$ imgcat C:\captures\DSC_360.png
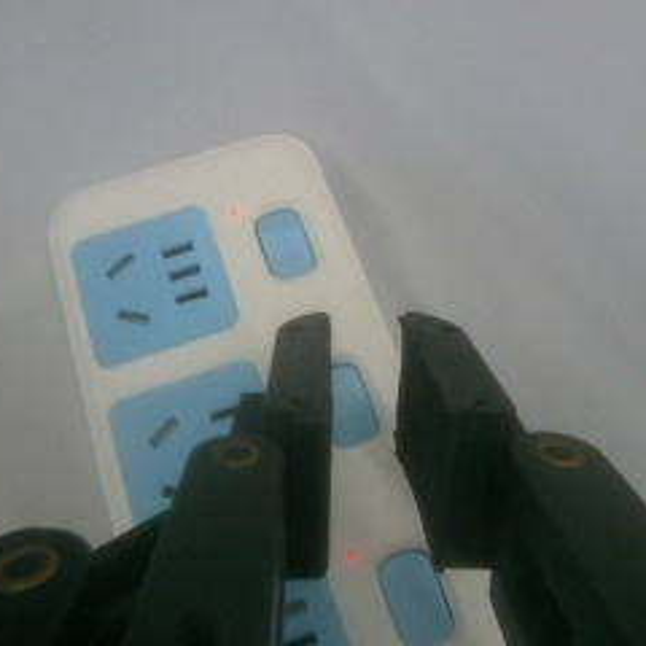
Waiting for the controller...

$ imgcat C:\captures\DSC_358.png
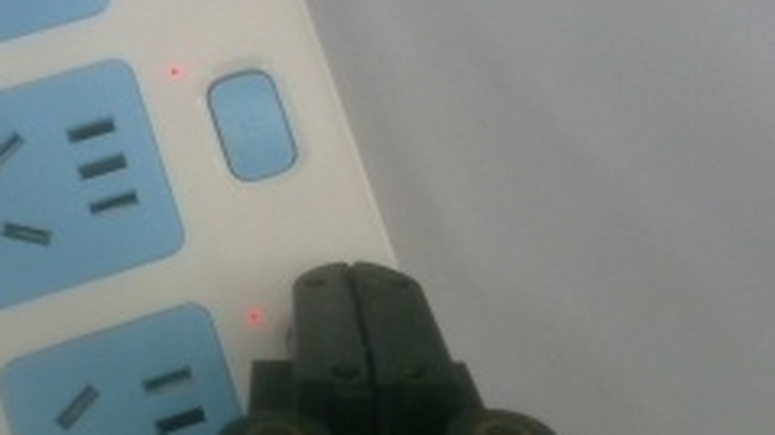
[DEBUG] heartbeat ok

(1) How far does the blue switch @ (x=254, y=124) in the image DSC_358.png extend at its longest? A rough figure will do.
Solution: 2 centimetres
